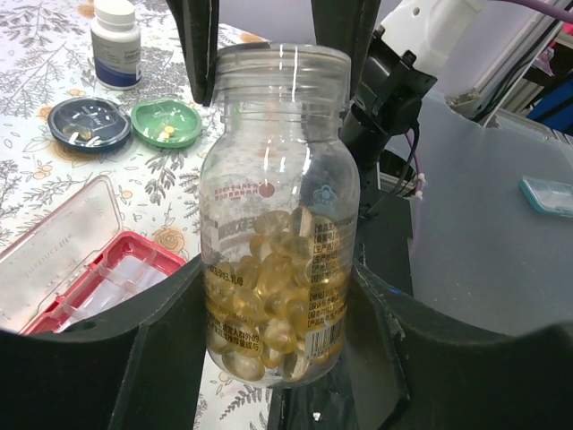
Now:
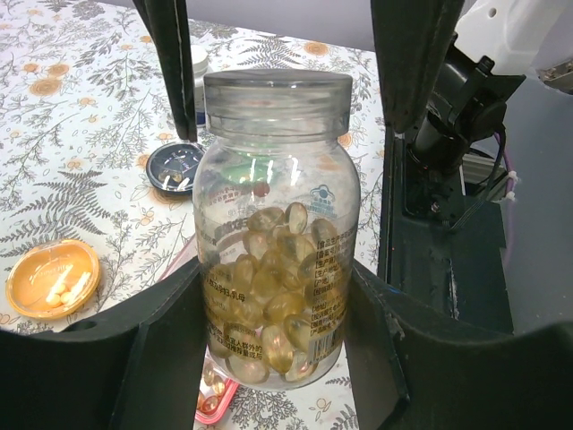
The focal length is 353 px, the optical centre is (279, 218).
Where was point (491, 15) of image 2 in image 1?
[415, 14]
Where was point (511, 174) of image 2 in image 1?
[420, 176]
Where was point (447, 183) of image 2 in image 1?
[364, 176]
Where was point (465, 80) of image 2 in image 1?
[388, 74]
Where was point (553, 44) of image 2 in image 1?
[458, 75]
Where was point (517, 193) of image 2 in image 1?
[424, 193]
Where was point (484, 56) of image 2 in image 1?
[408, 51]
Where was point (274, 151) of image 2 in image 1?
moved
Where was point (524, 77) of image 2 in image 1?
[436, 79]
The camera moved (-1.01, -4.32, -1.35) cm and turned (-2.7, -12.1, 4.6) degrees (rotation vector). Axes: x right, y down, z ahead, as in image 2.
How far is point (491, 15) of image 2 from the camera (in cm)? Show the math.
In image 1: (415, 14)
Lens distortion: small
Corrected for the turn = (415, 14) rotated by (2.7, 12.1, -4.6) degrees = (495, -49)
Shift in y = -49 − 15 = -64 px
Pixels from centre = -49 − 218 = -267 px
Depth = (focal length × move down − pixels from centre × move ahead) / shift = (353 × (-4.32) − (-267) × (-1.35)) / (-64) = (-1524.96 − 360.45) / (-64) = -1885.41 / (-64) = 29.5 cm
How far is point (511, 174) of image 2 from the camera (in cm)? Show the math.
In image 1: (420, 176)
Lens distortion: small
Corrected for the turn = (420, 176) rotated by (2.7, 12.1, -4.6) degrees = (512, 137)
Shift in y = 137 − 174 = -37 px
Pixels from centre = 137 − 218 = -81 px
Depth = (focal length × move down − pixels from centre × move ahead) / shift = (353 × (-4.32) − (-81) × (-1.35)) / (-37) = (-1524.96 − 109.35) / (-37) = -1634.31 / (-37) = 44.2 cm
